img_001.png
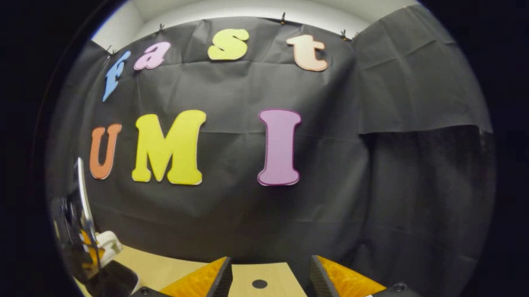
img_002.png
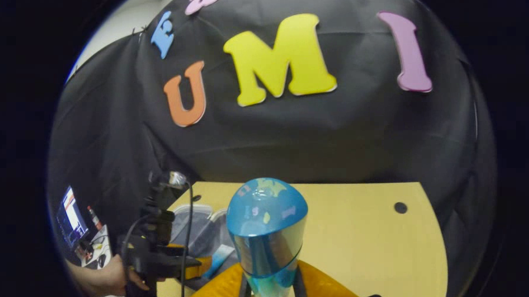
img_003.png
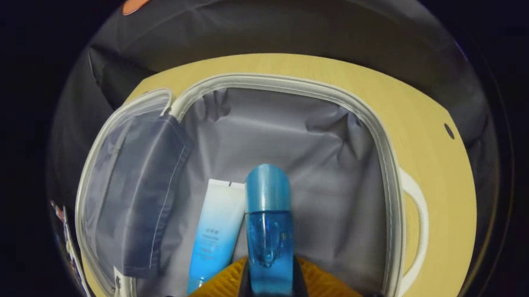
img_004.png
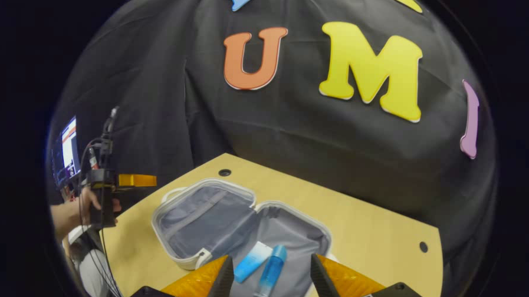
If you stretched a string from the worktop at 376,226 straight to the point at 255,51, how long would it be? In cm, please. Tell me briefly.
About 78.3 centimeters.
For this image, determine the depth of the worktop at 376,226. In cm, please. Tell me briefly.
45.6 centimeters from the camera.
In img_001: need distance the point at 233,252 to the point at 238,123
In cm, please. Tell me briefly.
roughly 59.6 centimeters
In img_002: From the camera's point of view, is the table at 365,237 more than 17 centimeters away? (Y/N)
Y.
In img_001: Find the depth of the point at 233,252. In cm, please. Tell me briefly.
I'd say 68.1 centimeters.
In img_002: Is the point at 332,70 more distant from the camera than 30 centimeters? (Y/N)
Y.
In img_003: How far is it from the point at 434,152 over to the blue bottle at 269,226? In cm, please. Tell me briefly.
Close to 32.3 centimeters.
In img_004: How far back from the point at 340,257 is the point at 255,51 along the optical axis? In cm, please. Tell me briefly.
My estimate is 28.6 centimeters.
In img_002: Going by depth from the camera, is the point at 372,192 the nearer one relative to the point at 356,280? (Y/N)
N.
